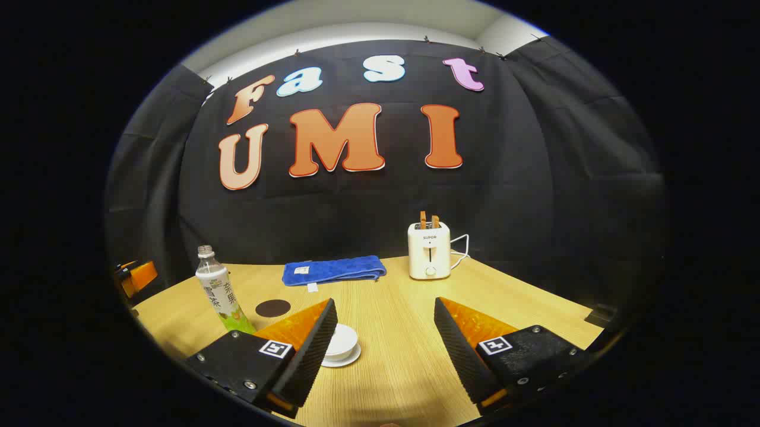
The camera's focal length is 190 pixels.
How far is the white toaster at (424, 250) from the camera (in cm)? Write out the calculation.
True size ≈ 12.1 cm
Edges: (408, 250), (450, 250)
Size in the image = 450 − 408 = 42 px
Depth = focal length × true size ÷ size in the image = 190 × 12.1 ÷ 42 = 54.7 cm
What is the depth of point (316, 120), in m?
0.640
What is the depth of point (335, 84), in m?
0.631
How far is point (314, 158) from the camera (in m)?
0.670
